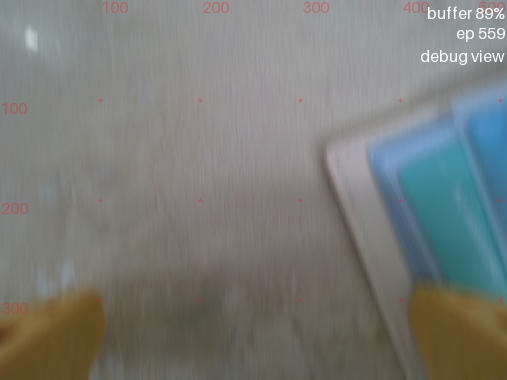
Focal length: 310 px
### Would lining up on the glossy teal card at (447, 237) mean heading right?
Yes

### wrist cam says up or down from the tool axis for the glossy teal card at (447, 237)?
Up

